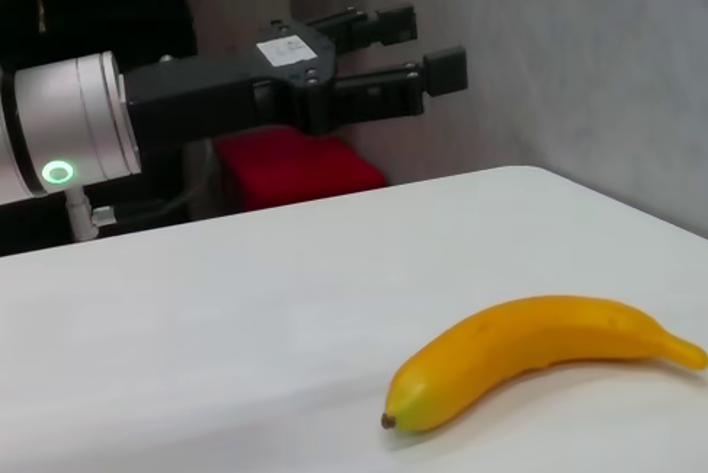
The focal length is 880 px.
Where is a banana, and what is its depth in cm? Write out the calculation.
Location: (516, 336)
Edge pixels: (391, 382), (658, 324)
Apparent span = √((658 − 391)² + (382 − 324)²) = 273 px
Real span ≈ 16.9 cm
Distance from the camera = focal length × real span ÷ apparent span = 880 × 16.9 ÷ 273 = 54.5 cm
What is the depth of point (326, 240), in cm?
78.0
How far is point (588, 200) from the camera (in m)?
0.829
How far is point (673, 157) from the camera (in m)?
0.750
